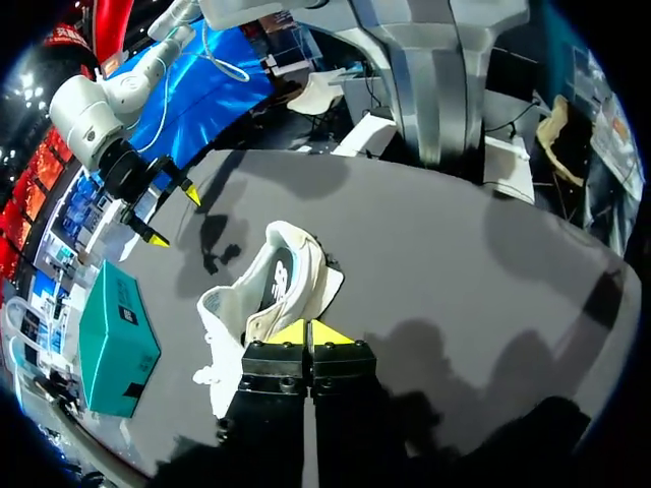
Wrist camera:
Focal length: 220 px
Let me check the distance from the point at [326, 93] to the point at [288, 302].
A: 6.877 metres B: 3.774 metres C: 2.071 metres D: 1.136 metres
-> C: 2.071 metres
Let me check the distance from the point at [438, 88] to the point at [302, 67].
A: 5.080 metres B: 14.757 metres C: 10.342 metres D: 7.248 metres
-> A: 5.080 metres
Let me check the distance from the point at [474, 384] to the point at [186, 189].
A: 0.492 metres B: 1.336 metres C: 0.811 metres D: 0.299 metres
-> A: 0.492 metres
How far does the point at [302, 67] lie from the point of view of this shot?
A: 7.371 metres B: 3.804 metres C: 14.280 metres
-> B: 3.804 metres
